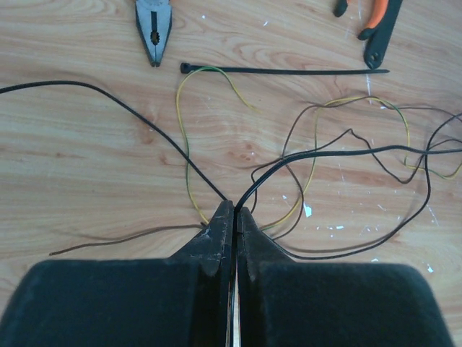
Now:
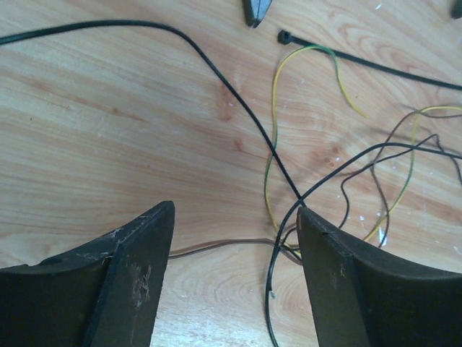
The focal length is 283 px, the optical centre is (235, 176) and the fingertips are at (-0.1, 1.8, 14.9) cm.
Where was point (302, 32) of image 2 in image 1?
[201, 60]
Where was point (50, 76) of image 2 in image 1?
[3, 139]
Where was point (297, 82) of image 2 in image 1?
[204, 100]
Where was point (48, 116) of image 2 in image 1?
[6, 169]
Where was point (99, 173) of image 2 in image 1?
[55, 204]
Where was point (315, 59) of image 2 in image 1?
[215, 78]
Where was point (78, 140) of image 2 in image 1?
[33, 182]
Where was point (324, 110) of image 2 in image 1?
[232, 117]
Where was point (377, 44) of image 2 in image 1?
[271, 53]
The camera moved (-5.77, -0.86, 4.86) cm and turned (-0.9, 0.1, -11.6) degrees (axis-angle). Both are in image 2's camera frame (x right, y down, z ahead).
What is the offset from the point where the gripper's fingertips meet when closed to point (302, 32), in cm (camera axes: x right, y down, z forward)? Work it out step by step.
Same point in image 1: (201, 60)
Lens distortion: small
Without the rotation = (201, 60) rotated by (0.9, -0.1, 11.6) degrees = (225, 50)
Shift in x = 225 - 302 = -77 px
Pixels from centre = 225 - 235 = -10 px
Depth = (focal length × move right - pixels from centre × move ahead) / shift = (283 × (-5.77) - (-10) × 4.86) / (-77) = (-1632.91 - (-48.6)) / (-77) = -1584.31 / (-77) = 20.6 cm
Right of the camera = (x - centre x) × depth / focal length = (302 - 235) × 20.6 / 283 = 4.9 cm
Down from the camera = (y - centre y) × depth / focal length = (32 - 176) × 20.6 / 283 = -10.5 cm
Offset = (right, down, depth) - fingertips = (4.9, -10.5, 20.6) - (-0.1, 1.8, 14.9) = (5.0, -12.3, 5.7) cm
If I closed now, would that point be between the fingertips? no
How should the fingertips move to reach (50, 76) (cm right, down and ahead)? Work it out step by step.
Same point in image 1: (3, 139)
Lens distortion: small
Without the rotation = (3, 139) rotated by (0.9, -0.1, 11.6) degrees = (14, 88)
Shift in x = 14 - 50 = -36 px
Pixels from centre = 14 - 235 = -221 px
Depth = (focal length × move right - pixels from centre × move ahead) / shift = (283 × (-5.77) - (-221) × 4.86) / (-36) = (-1632.91 - (-1074.06)) / (-36) = -558.85 / (-36) = 15.5 cm
Right of the camera = (x - centre x) × depth / focal length = (50 - 235) × 15.5 / 283 = -10.1 cm
Down from the camera = (y - centre y) × depth / focal length = (76 - 176) × 15.5 / 283 = -5.5 cm
Offset = (right, down, depth) - fingertips = (-10.1, -5.5, 15.5) - (-0.1, 1.8, 14.9) = (-10.0, -7.3, 0.6) cm
If I closed now, would that point be between the fingertips? no
